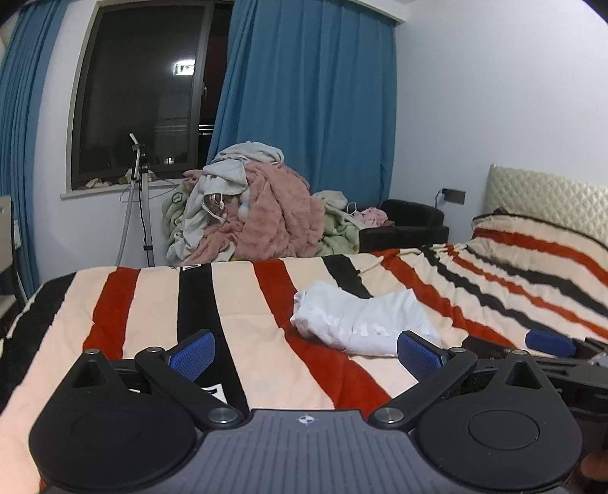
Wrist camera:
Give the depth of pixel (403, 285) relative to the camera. 82 cm
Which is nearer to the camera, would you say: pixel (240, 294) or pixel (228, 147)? Pixel (240, 294)
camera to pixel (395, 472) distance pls 4 cm
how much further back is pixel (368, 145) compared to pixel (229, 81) 60 cm
